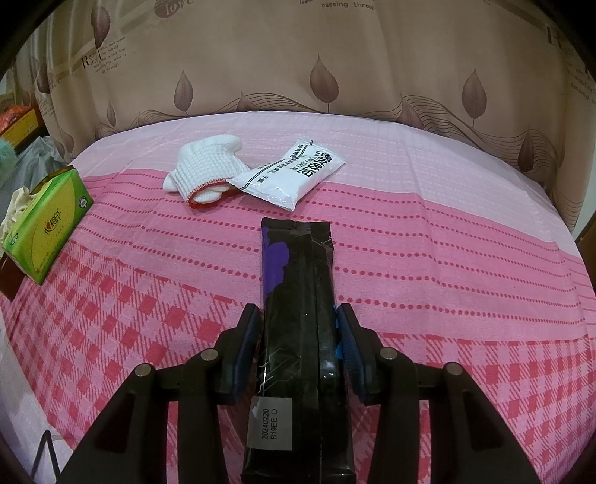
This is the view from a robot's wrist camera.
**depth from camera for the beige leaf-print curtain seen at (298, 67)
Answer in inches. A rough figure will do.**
Around 11 in.

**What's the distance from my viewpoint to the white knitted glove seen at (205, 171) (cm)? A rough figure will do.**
Around 17 cm.

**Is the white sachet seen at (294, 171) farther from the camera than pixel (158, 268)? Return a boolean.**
True

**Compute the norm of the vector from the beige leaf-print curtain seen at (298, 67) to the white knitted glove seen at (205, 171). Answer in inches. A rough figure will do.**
Around 10 in.

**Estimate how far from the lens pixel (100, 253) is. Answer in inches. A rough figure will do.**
Around 6 in.

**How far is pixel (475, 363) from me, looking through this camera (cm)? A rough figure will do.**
Around 10 cm.

